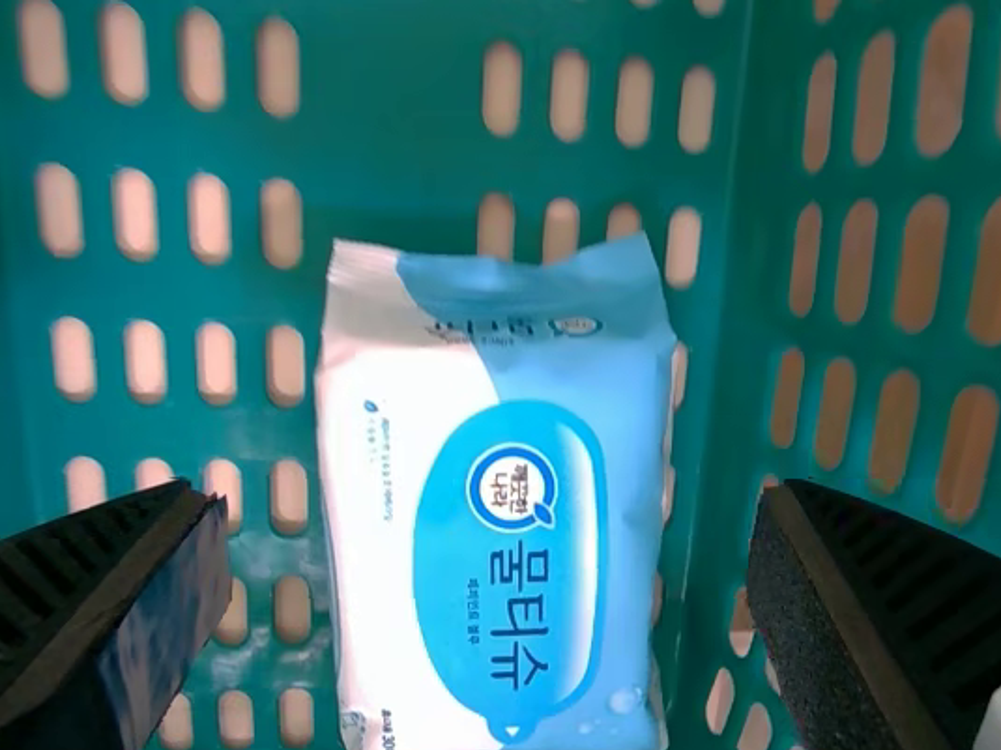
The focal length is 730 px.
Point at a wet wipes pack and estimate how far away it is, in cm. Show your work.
Pixel: (491, 391)
Edge pixels: (328, 524), (663, 517)
Apparent span = sqrt((663 - 328)**2 + (524 - 517)**2) = 335 px
Real span ~ 7.9 cm
Depth = focal length * real span / apparent span = 730 * 7.9 / 335 = 17.2 cm
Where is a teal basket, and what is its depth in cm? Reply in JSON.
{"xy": [158, 163], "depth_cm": 18.2}
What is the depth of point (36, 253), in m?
0.181
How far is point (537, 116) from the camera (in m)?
0.193
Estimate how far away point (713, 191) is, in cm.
20.6
